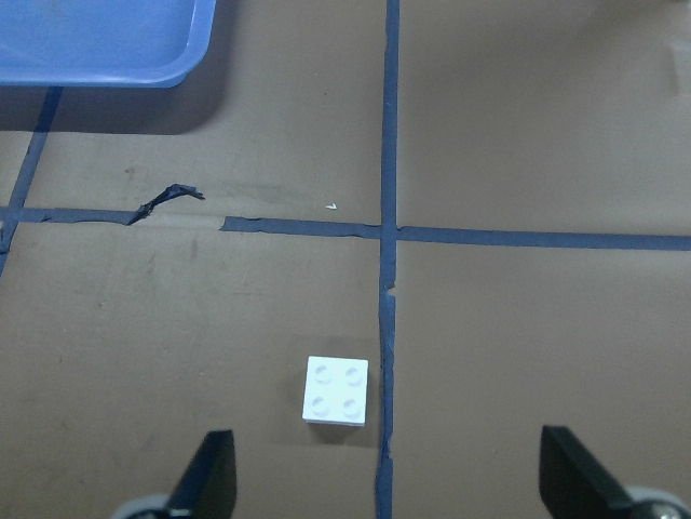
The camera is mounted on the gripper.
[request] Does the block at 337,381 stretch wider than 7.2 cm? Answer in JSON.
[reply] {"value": false}
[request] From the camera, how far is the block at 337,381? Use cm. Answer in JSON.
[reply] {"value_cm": 25.6}
